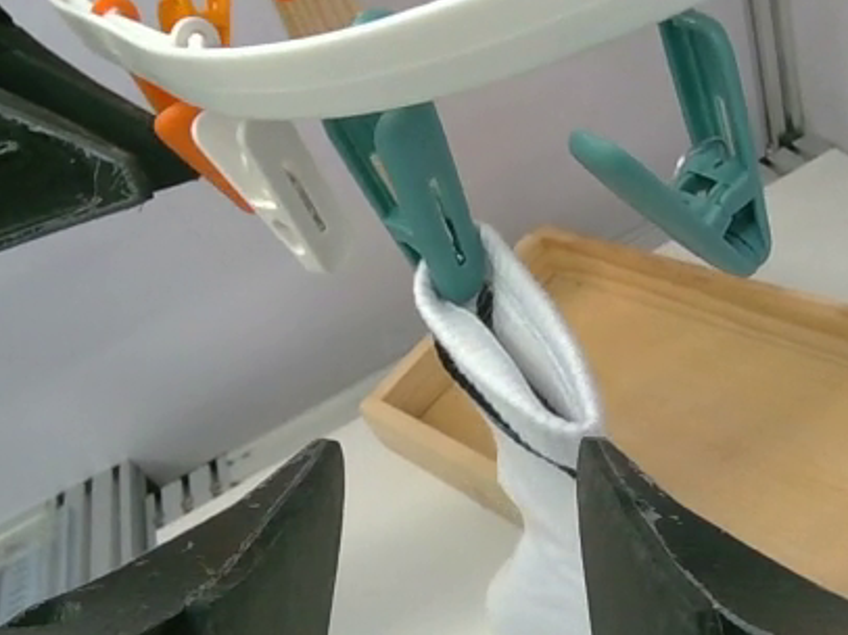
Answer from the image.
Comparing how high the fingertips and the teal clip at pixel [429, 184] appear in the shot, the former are lower.
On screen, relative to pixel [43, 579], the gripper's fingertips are higher.
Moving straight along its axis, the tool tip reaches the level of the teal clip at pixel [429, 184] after 1.8 inches.
